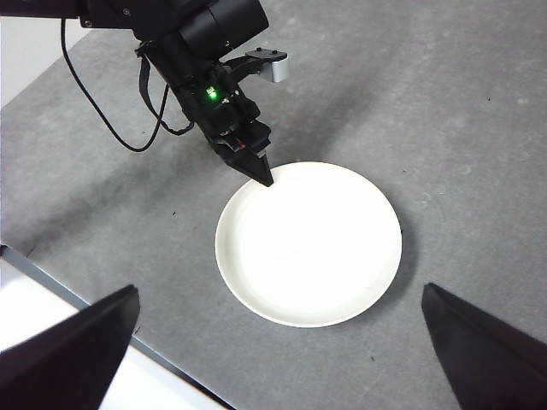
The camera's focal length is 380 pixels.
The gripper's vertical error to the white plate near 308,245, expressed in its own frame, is 14.1 centimetres down.
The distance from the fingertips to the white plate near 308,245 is 33.8 centimetres.
